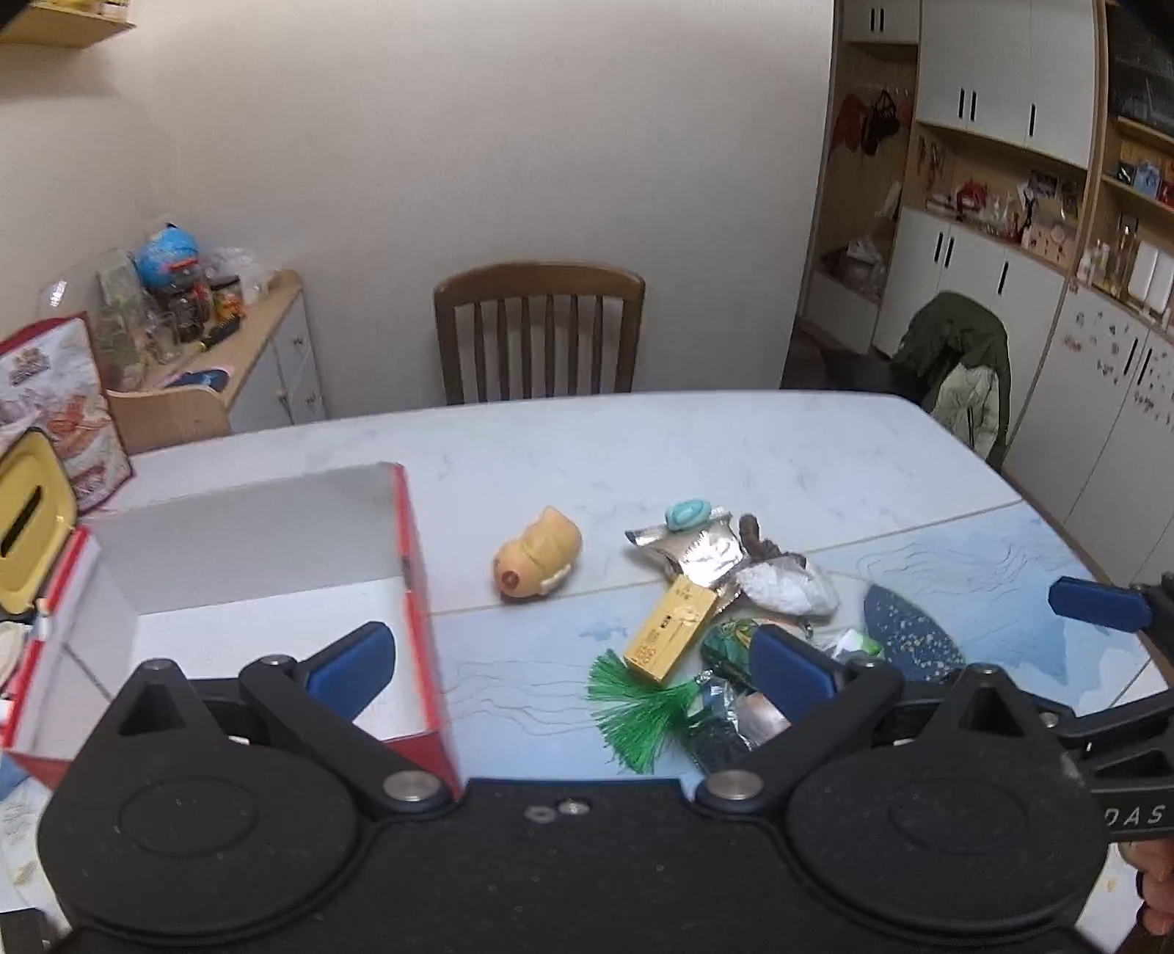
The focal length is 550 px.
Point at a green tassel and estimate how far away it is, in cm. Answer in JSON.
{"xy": [632, 709], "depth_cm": 34.5}
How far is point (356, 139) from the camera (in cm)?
89.9
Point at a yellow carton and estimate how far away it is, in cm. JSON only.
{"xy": [670, 630], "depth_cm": 35.4}
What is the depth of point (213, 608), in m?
0.38
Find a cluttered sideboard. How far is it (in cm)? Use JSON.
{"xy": [221, 368], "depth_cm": 70.1}
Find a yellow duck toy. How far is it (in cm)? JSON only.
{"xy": [540, 555], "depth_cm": 39.8}
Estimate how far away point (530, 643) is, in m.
0.39
